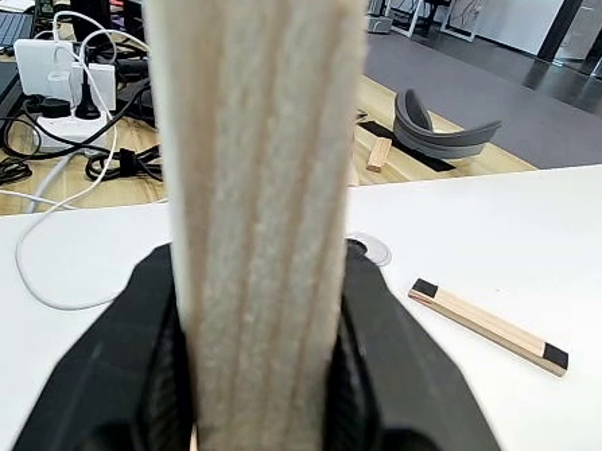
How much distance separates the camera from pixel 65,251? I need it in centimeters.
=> About 35.9 centimeters.
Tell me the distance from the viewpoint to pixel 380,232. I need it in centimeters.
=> About 49.5 centimeters.
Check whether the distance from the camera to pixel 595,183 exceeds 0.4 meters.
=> Yes.
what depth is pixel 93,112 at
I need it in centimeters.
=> About 55.4 centimeters.
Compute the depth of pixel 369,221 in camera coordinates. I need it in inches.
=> About 20.1 inches.
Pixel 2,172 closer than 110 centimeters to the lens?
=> Yes.
